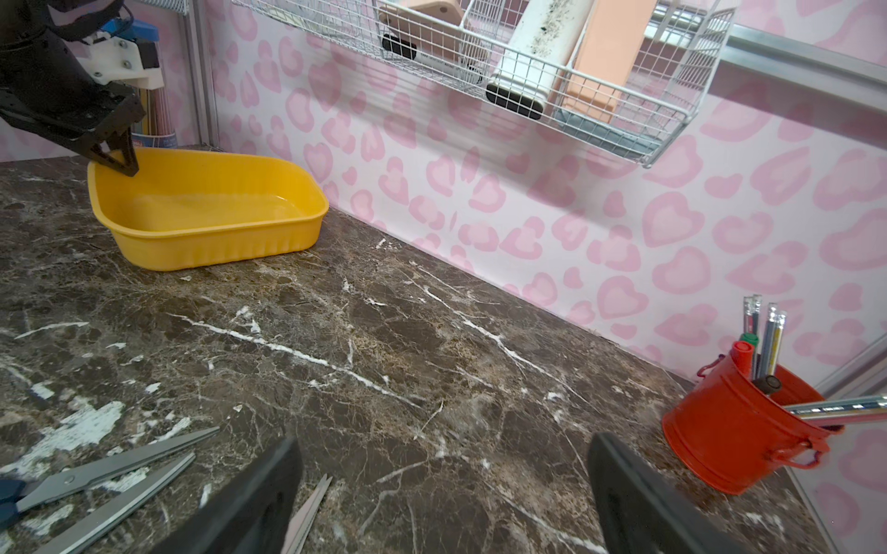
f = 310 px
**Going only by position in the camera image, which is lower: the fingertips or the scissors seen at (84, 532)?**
The scissors seen at (84, 532)

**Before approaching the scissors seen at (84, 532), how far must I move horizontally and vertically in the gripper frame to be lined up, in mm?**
Left by 216 mm, down by 124 mm

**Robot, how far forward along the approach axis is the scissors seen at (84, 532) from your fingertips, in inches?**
Approx. 1.6 in

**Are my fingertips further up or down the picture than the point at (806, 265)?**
Down

